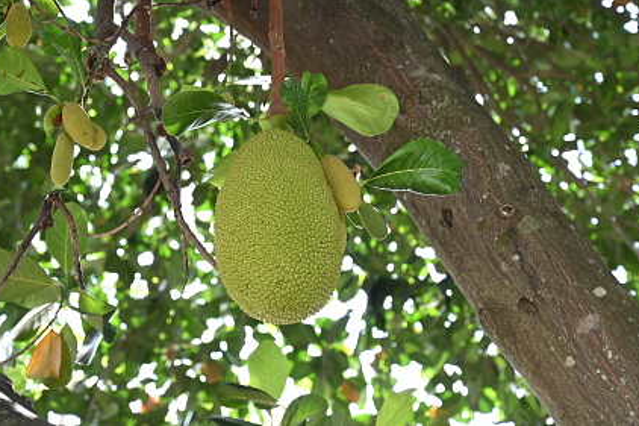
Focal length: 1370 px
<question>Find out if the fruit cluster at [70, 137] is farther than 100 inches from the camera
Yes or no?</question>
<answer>No</answer>
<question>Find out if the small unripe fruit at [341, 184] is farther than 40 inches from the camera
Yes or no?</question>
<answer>Yes</answer>
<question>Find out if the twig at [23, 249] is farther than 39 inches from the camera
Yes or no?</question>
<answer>Yes</answer>
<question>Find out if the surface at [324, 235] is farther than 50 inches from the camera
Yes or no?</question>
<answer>Yes</answer>
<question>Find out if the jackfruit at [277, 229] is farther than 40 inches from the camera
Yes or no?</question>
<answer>Yes</answer>
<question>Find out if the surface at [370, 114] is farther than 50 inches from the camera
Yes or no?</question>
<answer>Yes</answer>
